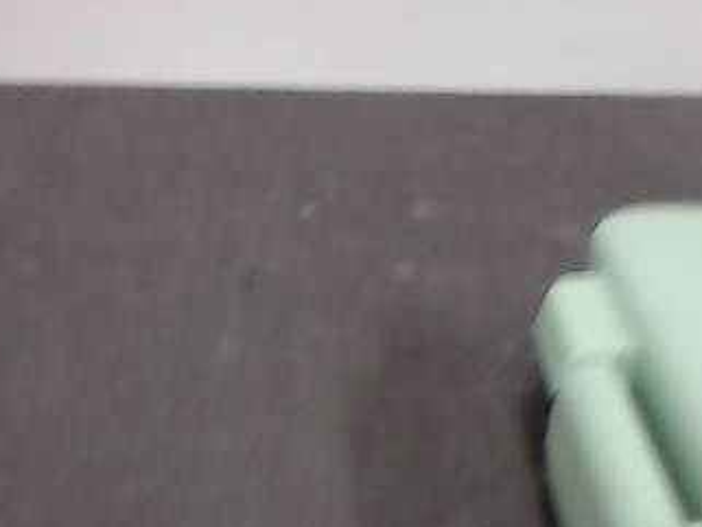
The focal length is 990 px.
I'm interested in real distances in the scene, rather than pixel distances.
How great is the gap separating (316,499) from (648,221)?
0.158m

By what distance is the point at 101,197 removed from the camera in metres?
0.567

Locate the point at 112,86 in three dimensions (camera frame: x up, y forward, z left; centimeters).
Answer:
(11.6, 71.6, 15.6)

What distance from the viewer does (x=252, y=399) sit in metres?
0.407

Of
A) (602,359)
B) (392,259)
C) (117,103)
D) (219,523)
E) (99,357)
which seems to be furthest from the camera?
(117,103)

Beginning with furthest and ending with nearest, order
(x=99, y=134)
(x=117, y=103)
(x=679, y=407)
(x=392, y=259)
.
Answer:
(x=117, y=103) → (x=99, y=134) → (x=392, y=259) → (x=679, y=407)

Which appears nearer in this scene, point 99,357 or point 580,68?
point 99,357

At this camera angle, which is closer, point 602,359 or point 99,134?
point 602,359

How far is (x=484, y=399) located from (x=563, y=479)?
10.8cm

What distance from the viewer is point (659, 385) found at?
278 millimetres

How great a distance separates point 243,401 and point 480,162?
0.889 feet

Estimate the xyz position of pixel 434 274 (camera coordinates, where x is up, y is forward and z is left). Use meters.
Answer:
(-0.005, 0.495, -0.041)

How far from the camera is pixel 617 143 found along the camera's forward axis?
64.6 cm

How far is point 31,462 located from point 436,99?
1.393 ft

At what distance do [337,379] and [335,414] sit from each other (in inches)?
0.95

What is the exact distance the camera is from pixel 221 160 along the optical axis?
611mm

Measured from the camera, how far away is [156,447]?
381 mm

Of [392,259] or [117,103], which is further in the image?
[117,103]

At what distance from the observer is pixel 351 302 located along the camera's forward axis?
0.472 m

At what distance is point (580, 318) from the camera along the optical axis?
313mm

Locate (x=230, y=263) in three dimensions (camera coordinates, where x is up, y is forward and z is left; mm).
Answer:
(-1, 503, 58)

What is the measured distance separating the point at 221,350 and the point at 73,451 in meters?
0.080

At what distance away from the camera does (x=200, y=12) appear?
2.291 ft
